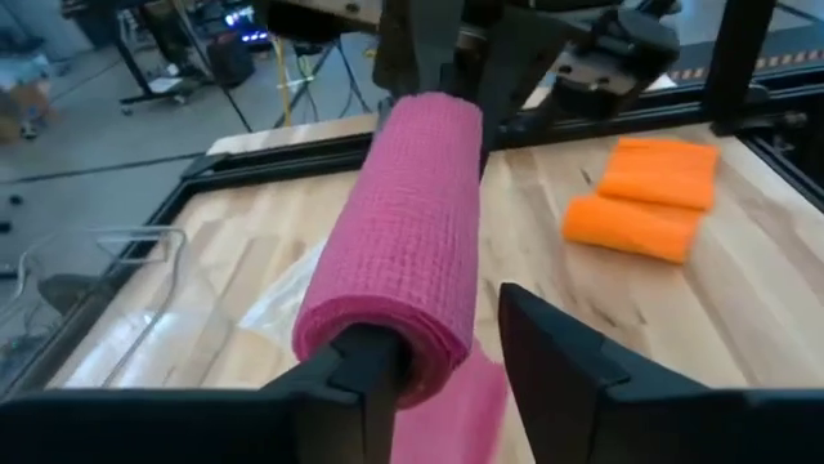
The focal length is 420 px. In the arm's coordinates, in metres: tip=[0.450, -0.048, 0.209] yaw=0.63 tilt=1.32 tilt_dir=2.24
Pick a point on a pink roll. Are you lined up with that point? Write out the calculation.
Pink roll: pixel (395, 272)
Spot straight below the gripper: (454, 308)
Error right in the picture ≈ -0.010 m
Error up in the picture ≈ -0.011 m, after correcting for the viewing angle (in raw pixels, the point is above the landing spot)
Picture right, in the arm's axes = (cos(yaw), sin(yaw)) = (cos(0.63), sin(0.63)) = (0.808, 0.589)
Picture up, in the arm's axes = (-sin(yaw), cos(yaw)) = (-0.589, 0.808)
Move = error right · picture right + error up · picture up = -0.010 · (0.808, 0.589) + (-0.011) · (-0.589, 0.808) = (-0.002, -0.015) m
Target = tip + move = (0.450, -0.048) + (-0.002, -0.015) = (0.448, -0.063) m
Length of the move = √((-0.002)² + (-0.015)²) = 0.015 m
Lined up (within 0.02 m)? 0.015 < 0.02, so yes
